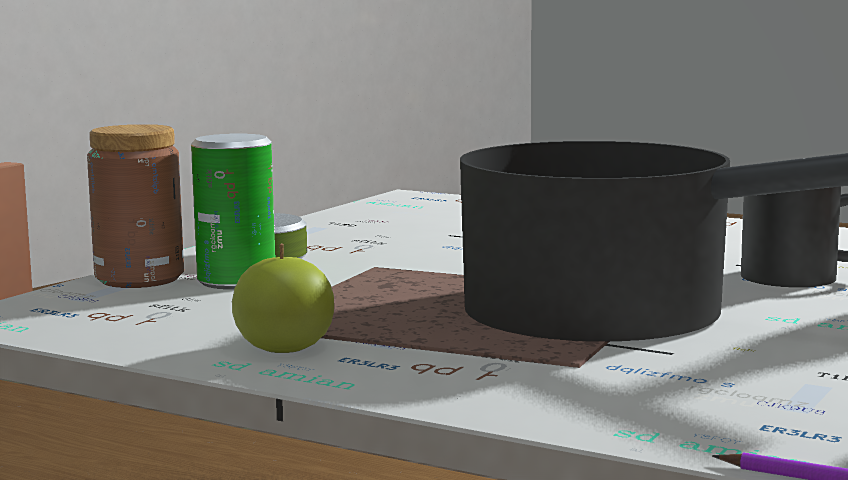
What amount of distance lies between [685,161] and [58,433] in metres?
2.230

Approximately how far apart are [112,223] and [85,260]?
3506 millimetres

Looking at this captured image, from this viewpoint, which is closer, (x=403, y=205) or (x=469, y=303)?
(x=469, y=303)

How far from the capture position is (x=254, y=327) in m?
0.916

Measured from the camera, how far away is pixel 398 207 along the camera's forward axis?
1498mm

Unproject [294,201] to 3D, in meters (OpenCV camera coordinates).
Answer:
(-0.496, -0.148, 5.243)

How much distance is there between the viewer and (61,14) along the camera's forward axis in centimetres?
433.5

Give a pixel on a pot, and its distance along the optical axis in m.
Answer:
[608, 234], 0.934 m

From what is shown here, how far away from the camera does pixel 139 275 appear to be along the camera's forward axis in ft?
3.706

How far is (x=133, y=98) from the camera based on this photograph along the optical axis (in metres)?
4.593

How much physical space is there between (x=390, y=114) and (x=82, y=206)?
1.551 meters

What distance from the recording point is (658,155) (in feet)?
3.601

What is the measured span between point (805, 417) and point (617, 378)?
127 mm

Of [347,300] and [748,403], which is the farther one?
[347,300]

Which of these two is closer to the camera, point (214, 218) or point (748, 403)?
point (748, 403)

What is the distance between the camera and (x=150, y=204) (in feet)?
3.682

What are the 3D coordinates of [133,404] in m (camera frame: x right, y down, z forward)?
(-0.194, 0.110, 0.914)

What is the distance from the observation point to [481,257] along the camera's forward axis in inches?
38.97
